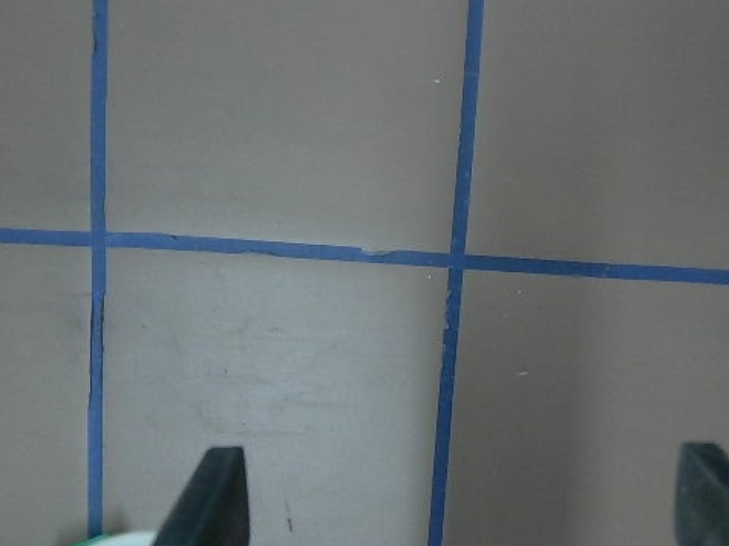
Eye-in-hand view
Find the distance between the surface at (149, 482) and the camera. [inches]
19.9 in

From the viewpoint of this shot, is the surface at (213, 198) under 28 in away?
yes

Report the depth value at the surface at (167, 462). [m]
0.504 m

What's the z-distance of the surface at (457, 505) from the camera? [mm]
491 mm

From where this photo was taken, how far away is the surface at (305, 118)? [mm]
470 mm

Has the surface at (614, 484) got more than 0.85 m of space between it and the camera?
no

